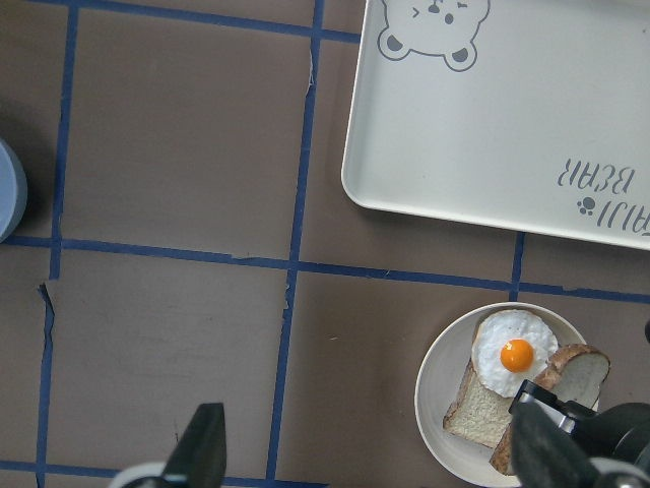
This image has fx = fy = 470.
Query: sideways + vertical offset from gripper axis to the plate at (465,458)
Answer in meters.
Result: Right 0.134 meters, down 0.211 meters
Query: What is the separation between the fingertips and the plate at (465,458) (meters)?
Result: Approximately 0.413 meters
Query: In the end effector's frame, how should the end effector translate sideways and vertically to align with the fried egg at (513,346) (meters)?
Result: Right 0.175 meters, down 0.081 meters
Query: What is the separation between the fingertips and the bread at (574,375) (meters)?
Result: Approximately 0.344 meters
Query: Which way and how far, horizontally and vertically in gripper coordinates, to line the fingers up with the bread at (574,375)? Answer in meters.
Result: Right 0.208 meters, down 0.089 meters
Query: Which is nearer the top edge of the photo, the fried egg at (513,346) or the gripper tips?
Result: The fried egg at (513,346)
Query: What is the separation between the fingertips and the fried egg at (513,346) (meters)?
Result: Approximately 0.369 meters
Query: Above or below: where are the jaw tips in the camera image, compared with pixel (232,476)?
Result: Above
